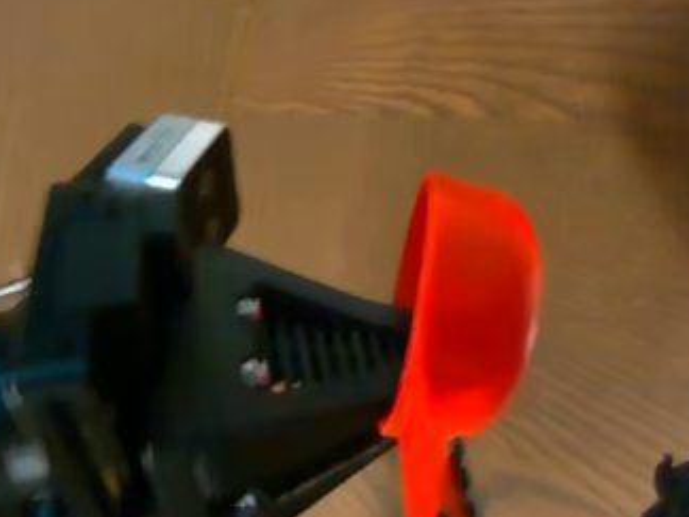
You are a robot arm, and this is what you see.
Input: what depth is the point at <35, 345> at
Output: 131 mm.
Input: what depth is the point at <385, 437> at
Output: 173 mm.
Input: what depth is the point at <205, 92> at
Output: 861 mm.
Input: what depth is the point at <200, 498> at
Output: 154 mm.
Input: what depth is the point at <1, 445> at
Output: 151 mm.
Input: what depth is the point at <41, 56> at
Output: 783 mm.
